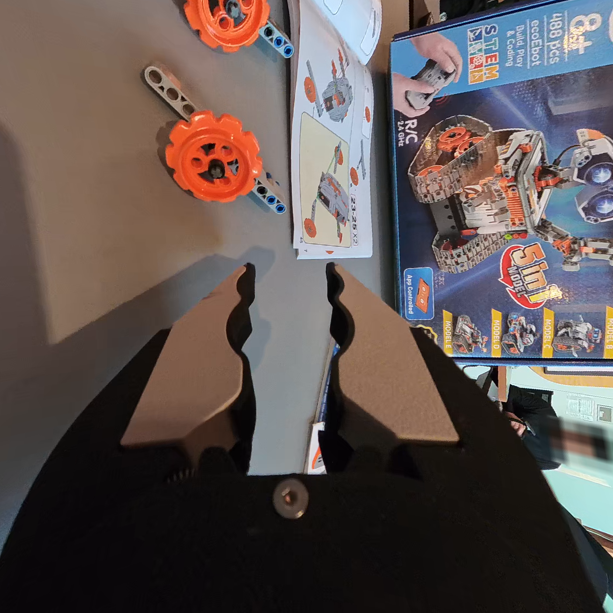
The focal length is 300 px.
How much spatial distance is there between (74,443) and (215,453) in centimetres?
3.0

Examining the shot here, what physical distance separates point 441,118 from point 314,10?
0.483 ft

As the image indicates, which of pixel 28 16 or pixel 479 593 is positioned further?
pixel 28 16

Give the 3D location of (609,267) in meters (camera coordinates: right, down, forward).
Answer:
(0.263, -0.034, 0.268)

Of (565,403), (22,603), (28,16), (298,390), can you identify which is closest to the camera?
(22,603)

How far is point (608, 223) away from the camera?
0.864 ft

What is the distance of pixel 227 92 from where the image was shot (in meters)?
0.15

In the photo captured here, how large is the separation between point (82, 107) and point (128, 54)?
0.03m

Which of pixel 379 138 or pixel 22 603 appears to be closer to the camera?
pixel 22 603

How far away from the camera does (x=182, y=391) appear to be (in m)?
0.07

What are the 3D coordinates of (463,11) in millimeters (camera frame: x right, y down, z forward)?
(1043, -1965, 1928)

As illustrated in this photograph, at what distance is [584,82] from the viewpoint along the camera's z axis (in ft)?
0.82

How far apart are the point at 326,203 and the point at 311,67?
90 mm

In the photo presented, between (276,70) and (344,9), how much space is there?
0.348 ft

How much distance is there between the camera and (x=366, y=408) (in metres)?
0.07

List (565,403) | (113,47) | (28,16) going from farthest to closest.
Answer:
(565,403)
(113,47)
(28,16)

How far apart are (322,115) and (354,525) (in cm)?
24.2

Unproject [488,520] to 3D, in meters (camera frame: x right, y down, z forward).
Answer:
(0.031, 0.036, 0.054)

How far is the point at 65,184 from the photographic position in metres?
0.10

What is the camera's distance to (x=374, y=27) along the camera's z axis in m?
0.26

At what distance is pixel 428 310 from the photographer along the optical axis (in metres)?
0.30

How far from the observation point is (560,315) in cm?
28.1

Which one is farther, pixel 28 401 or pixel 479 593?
pixel 28 401
